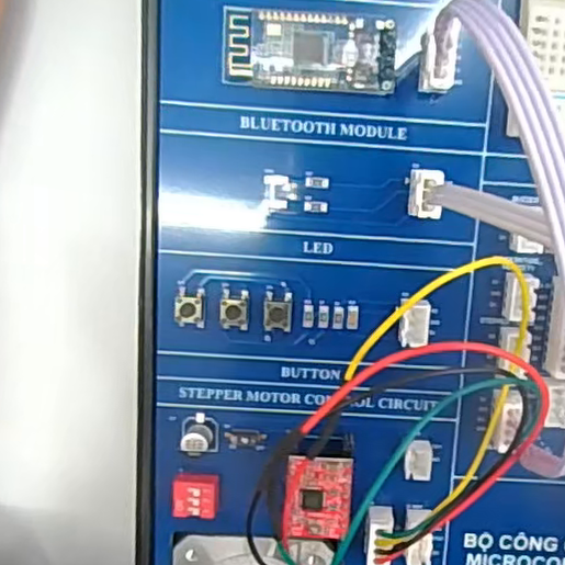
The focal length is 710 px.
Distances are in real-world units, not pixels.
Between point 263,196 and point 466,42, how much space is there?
0.058 meters

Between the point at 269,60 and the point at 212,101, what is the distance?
16 millimetres

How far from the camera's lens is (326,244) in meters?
0.170

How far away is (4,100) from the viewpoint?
0.207 metres

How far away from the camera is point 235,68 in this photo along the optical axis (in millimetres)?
162

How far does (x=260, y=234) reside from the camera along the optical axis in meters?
0.171

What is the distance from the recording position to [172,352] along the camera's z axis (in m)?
0.177

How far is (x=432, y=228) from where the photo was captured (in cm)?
16.7

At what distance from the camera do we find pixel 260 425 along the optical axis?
0.586 ft

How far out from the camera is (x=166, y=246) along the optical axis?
0.566 ft

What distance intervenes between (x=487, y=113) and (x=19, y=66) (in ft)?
0.417

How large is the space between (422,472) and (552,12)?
0.108 m

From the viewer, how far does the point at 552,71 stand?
0.150 m

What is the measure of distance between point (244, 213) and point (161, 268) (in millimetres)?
24

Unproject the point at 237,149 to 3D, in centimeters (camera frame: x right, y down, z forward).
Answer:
(-1.0, -3.0, 16.8)

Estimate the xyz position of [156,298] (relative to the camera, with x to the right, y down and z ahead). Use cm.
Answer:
(-2.9, 0.4, 17.5)

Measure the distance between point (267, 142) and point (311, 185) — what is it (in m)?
0.014

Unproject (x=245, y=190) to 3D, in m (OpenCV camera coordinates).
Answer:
(-0.008, -0.021, 0.169)
